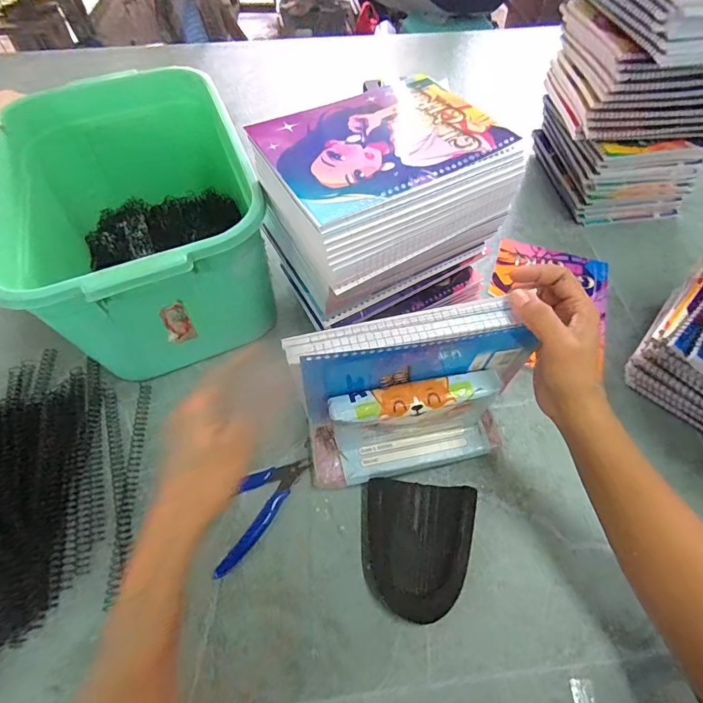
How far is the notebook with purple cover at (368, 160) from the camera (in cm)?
36.8
